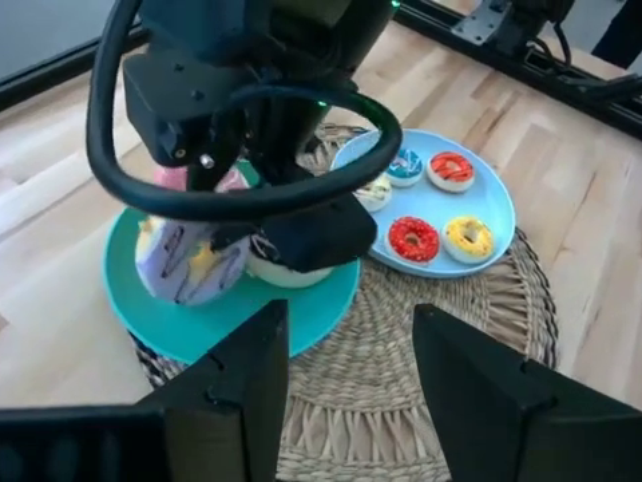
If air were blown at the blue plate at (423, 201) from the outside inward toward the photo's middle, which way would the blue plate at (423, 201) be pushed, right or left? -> Left.
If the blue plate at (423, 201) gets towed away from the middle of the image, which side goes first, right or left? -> Right.
